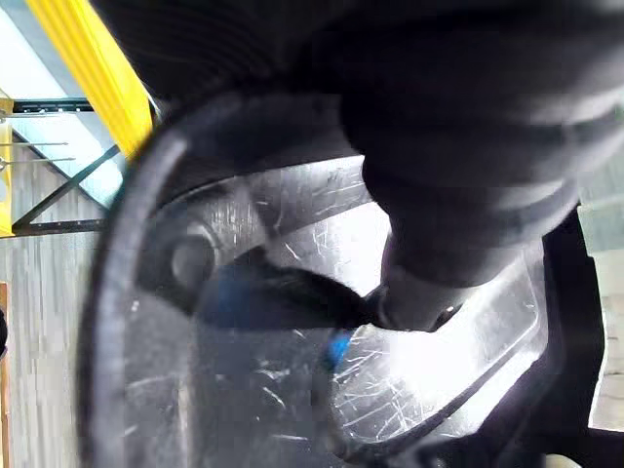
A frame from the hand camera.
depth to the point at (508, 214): 6.3 cm
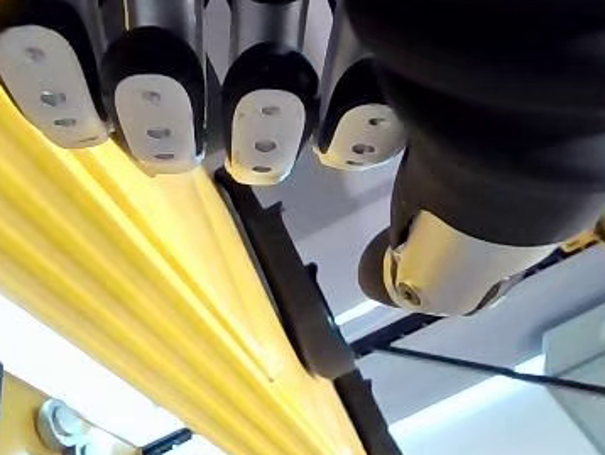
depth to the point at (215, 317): 20.3 cm
